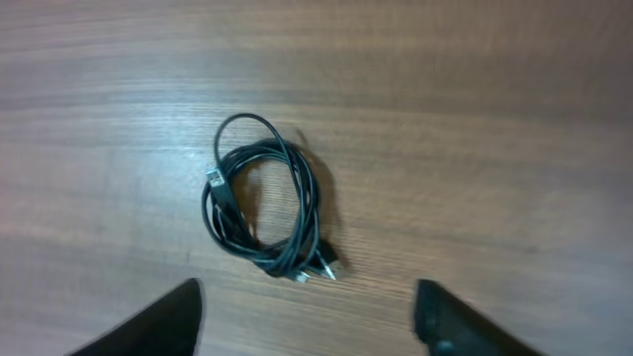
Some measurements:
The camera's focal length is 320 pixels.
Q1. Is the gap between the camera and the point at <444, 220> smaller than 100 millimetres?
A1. no

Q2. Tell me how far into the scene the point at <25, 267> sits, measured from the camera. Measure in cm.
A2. 33.2 centimetres

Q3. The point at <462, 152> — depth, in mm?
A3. 253 millimetres

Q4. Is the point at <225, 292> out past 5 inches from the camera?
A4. yes

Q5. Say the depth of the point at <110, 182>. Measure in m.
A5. 0.320 metres

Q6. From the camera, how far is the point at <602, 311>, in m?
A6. 0.224 metres

